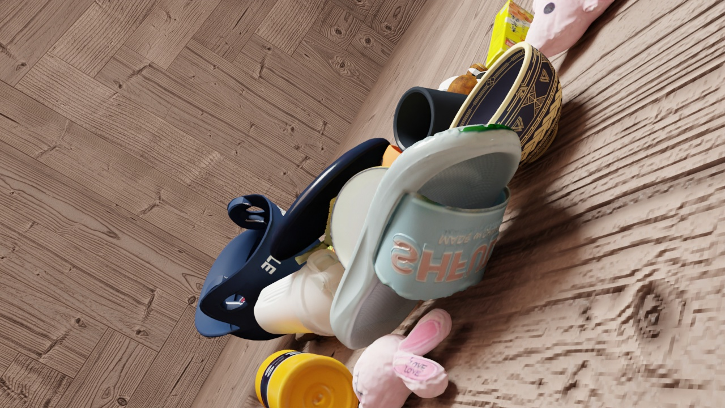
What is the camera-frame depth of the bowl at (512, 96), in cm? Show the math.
Edges: (525, 41), (475, 124)
Physical size parallel to the image plane ≈ 7.9 cm
Size in the image = √((525 - 475)² + (124 - 41)²) = 97 px
Focal length ≈ 520 px
Distance from the camera = focal length · physical size / size in the image = 520 · 7.9 / 97 = 42.4 cm
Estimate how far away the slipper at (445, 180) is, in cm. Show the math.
Edges: (500, 124), (335, 336)
Physical size parallel to the image plane ≈ 20.0 cm
Size in the image = √((500 - 335)² + (336 - 124)²) = 269 px
Distance from the camera = focal length · physical size / size in the image = 520 · 20.0 / 269 = 38.7 cm
